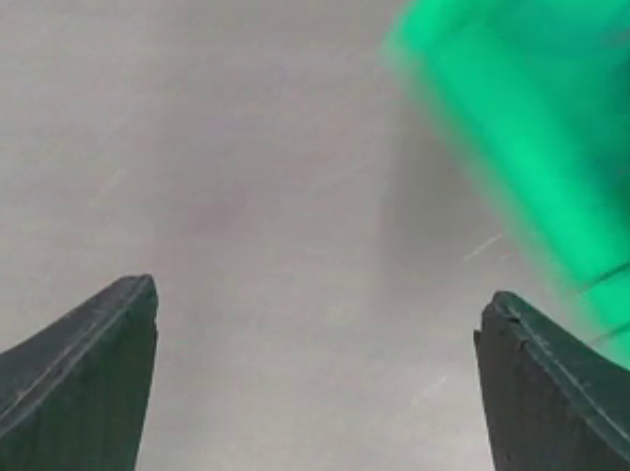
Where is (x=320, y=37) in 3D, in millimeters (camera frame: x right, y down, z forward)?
(2, -76, 318)

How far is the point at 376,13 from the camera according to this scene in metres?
0.312

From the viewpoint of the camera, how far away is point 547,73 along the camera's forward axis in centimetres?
29.0

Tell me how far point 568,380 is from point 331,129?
0.227 metres

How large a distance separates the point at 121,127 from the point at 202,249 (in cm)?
6.1

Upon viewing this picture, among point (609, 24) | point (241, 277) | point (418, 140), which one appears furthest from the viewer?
point (241, 277)

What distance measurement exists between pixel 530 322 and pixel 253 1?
0.766ft

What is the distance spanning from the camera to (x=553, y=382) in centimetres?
10.2

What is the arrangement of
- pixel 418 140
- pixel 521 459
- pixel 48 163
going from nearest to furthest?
pixel 521 459 < pixel 418 140 < pixel 48 163

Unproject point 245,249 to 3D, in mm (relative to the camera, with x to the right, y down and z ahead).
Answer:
(-27, 5, 329)

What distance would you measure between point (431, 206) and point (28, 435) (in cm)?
23.1

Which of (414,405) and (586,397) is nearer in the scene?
(586,397)

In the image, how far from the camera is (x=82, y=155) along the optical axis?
13.73 inches

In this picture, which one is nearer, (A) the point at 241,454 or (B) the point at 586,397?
(B) the point at 586,397

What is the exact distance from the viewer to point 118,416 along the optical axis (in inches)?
5.13

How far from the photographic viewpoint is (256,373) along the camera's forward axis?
0.330m

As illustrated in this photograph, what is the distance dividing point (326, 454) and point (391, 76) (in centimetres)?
14.5

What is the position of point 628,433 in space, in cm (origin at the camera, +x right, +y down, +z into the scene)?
(3.1, 2.0, 8.4)

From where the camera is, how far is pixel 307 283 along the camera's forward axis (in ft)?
1.059

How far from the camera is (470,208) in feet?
0.998

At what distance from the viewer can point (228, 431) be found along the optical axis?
0.334 metres

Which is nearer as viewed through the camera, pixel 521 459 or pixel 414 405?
pixel 521 459
